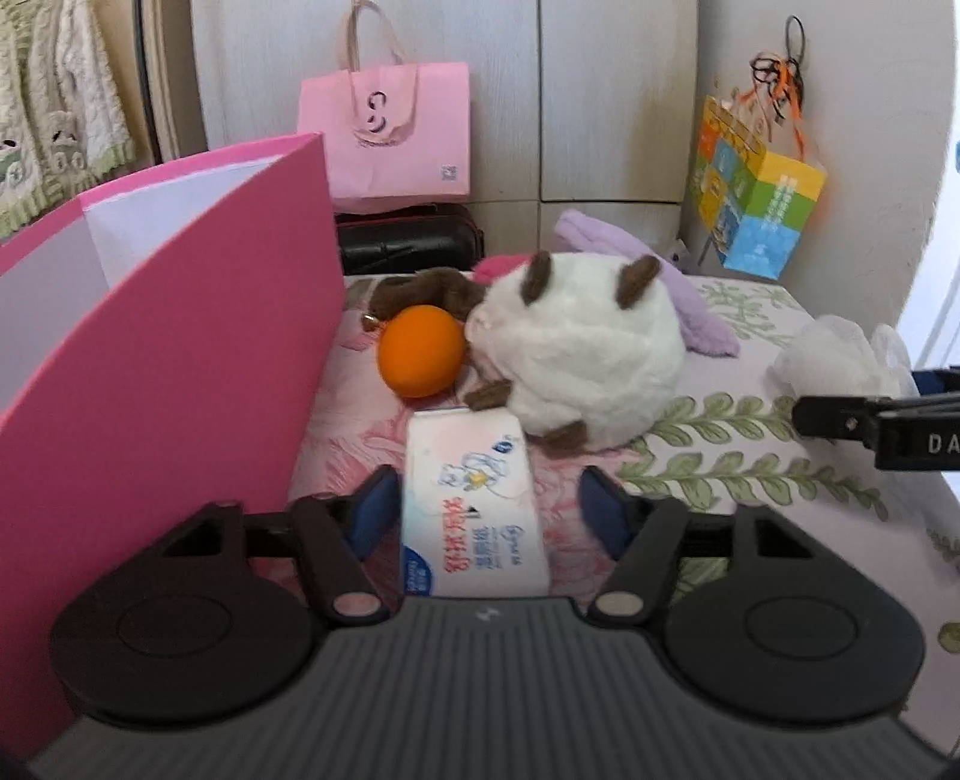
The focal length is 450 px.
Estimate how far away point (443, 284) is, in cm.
20.0
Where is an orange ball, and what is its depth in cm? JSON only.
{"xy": [421, 350], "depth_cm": 18.2}
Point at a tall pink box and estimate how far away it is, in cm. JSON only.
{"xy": [171, 307], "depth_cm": 8.8}
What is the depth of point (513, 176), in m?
0.870
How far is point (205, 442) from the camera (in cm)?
10.2
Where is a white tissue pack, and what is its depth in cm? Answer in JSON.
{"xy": [471, 540], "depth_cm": 12.5}
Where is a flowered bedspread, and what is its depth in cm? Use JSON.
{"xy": [725, 443], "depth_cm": 17.8}
